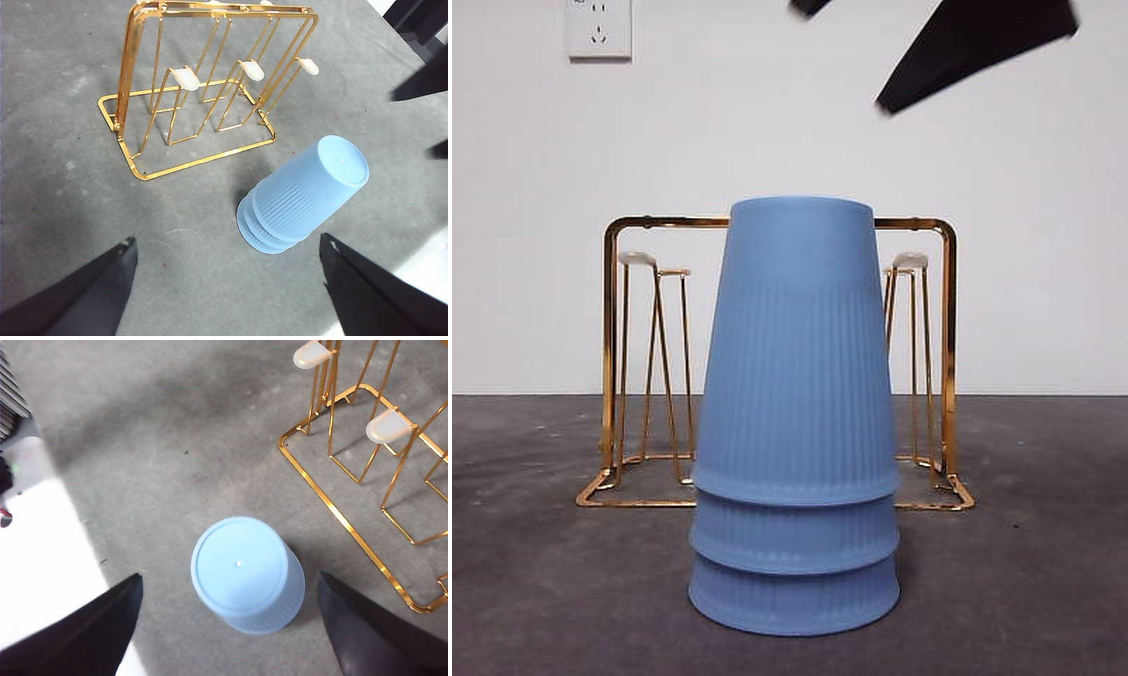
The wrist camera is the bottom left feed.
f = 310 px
How far is it, along the gripper's heading, from the fingertips to the top cup near (247, 571)?
a. 2.3 cm
b. 4.9 cm
=> b
